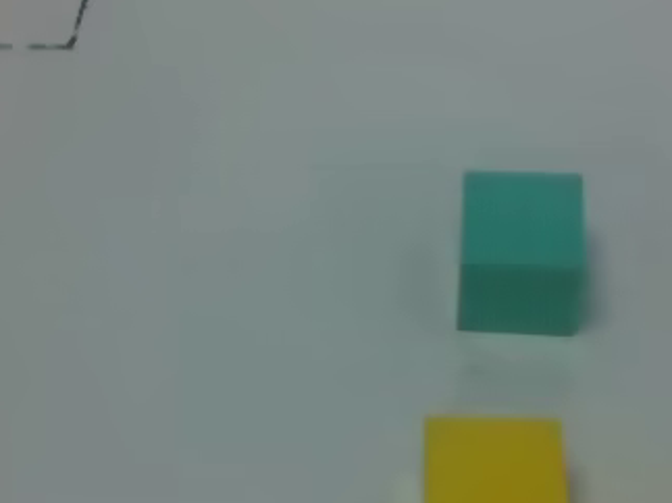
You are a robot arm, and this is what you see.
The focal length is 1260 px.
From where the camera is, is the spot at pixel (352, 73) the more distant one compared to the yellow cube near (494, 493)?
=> yes
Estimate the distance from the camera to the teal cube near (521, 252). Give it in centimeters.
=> 41.0 cm
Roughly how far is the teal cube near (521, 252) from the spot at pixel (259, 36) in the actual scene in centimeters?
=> 18.2 cm
